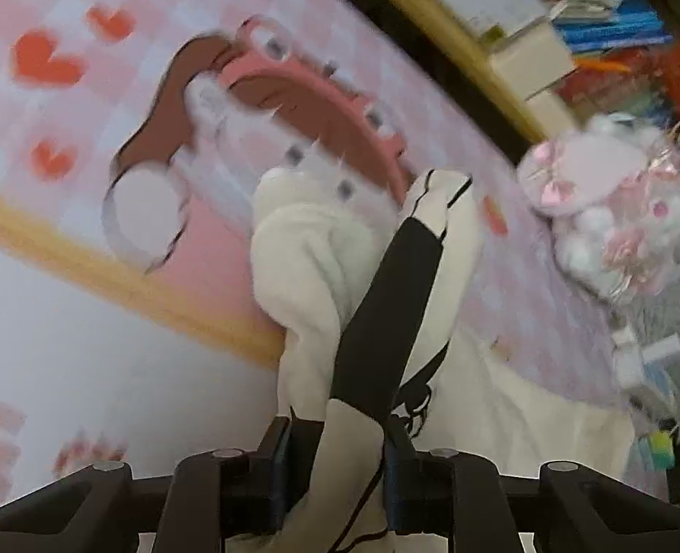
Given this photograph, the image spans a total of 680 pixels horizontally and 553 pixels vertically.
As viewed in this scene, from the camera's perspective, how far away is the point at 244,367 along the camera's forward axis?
0.667 ft

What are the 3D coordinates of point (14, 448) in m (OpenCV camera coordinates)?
(-0.094, 0.049, 0.132)

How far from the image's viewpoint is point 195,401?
18.3 cm

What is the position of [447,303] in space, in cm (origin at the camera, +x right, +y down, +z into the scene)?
(3.5, 0.9, 17.3)

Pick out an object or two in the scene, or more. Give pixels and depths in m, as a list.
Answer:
- wooden bookshelf (451,23): 0.472 m
- pink plush toy (616,202): 0.475 m

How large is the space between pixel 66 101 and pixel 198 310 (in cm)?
10.1

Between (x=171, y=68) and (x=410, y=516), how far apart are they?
0.227 metres

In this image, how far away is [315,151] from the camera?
297 millimetres

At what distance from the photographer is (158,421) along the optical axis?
0.169 meters

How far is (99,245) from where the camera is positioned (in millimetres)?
180

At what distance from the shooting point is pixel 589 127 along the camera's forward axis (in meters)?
0.492

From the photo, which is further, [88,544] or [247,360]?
[247,360]

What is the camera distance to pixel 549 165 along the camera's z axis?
0.492 meters

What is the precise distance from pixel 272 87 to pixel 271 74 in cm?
1.0

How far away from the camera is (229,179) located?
0.239 metres

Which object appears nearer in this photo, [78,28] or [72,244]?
[72,244]

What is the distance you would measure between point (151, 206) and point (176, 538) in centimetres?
15.8

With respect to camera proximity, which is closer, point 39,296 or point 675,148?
point 39,296
